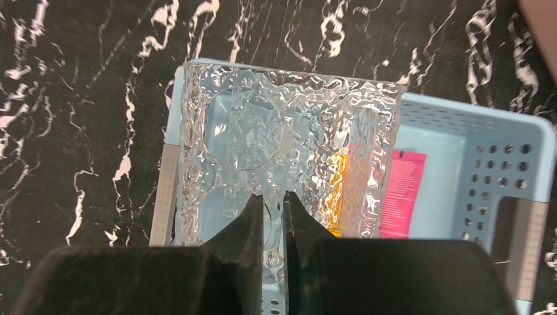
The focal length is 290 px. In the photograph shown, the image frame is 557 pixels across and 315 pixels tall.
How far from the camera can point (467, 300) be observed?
2.9 cm

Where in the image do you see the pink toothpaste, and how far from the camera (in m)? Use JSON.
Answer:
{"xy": [401, 194], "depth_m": 0.282}

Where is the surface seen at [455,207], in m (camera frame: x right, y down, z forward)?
(0.187, 0.050, 0.300)

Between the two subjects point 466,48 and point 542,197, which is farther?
point 466,48

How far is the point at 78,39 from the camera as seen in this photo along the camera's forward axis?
27.8 centimetres

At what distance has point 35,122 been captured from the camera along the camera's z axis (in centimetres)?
27.7

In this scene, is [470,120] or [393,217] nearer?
[470,120]

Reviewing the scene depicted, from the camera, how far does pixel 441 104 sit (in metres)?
0.215

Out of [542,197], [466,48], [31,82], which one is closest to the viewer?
[542,197]

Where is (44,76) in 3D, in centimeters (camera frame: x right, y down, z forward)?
(-23.0, -8.3, 27.7)

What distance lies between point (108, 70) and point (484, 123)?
0.354 m

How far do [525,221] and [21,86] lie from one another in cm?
46.9

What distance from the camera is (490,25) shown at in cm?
30.3

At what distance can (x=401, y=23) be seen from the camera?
0.297 m

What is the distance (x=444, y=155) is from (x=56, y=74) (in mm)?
403

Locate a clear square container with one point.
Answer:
[289,144]

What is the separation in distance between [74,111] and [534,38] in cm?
48.7

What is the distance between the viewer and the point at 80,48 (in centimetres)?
27.8

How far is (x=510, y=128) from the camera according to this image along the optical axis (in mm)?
238
